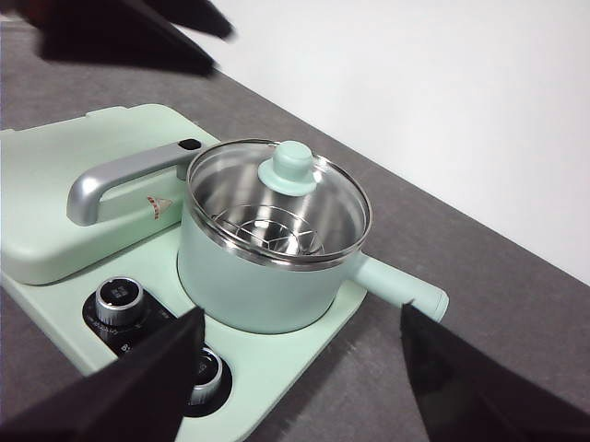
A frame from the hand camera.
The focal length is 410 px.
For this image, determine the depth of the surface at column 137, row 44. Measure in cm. approximately 18.4 centimeters
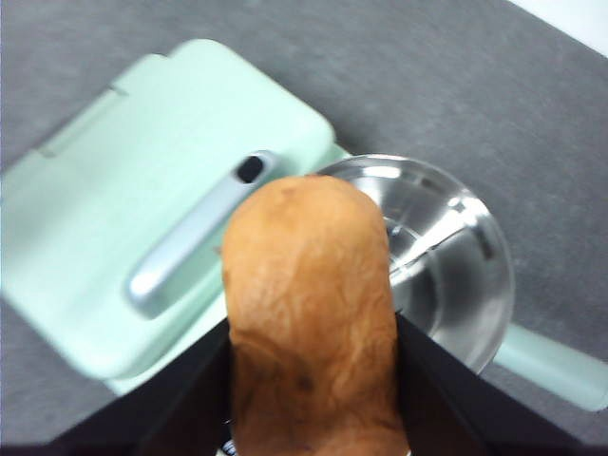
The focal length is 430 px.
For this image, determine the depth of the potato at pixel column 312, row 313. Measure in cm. approximately 9.0 centimeters
